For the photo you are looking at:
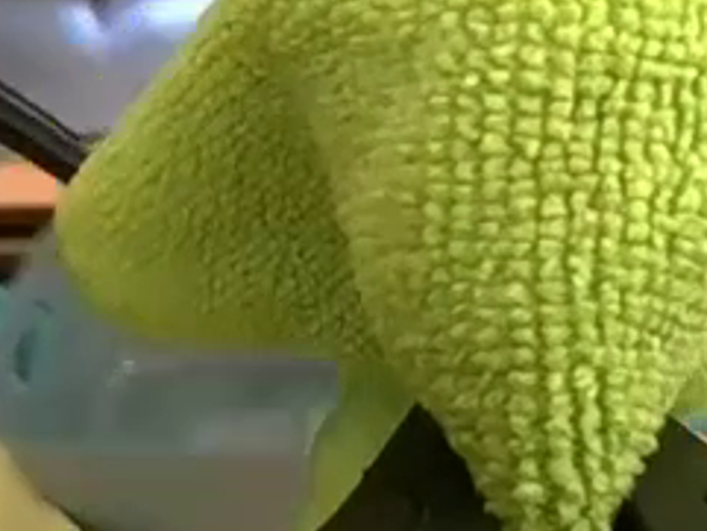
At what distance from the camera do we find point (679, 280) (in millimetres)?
78

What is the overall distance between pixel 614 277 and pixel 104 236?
0.06 meters

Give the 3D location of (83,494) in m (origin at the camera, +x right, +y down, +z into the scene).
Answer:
(-0.134, 0.115, 0.498)

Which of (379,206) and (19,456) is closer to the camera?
(379,206)

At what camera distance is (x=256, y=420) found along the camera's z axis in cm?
50.4

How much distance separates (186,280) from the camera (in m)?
0.11

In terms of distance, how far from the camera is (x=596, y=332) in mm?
76

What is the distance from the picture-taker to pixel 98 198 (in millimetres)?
109

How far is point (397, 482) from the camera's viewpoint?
0.07 meters

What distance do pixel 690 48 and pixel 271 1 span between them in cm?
3.8

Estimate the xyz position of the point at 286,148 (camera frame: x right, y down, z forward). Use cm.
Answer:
(-0.7, -1.2, 9.6)

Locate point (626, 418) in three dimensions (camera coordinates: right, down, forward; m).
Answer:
(0.022, 0.012, 0.075)

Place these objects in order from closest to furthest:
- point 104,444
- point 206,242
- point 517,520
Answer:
point 517,520 → point 206,242 → point 104,444

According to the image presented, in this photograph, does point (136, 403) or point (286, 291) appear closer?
point (286, 291)

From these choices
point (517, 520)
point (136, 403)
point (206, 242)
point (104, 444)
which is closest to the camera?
point (517, 520)

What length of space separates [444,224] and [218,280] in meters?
0.04

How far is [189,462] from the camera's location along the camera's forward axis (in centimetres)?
45.7

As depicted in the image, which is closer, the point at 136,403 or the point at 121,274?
the point at 121,274

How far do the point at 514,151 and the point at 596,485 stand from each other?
0.03 m

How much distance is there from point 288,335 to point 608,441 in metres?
0.04

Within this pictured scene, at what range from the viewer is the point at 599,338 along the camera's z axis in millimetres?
76

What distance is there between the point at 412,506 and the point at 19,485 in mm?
498

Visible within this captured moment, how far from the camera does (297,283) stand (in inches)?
4.13
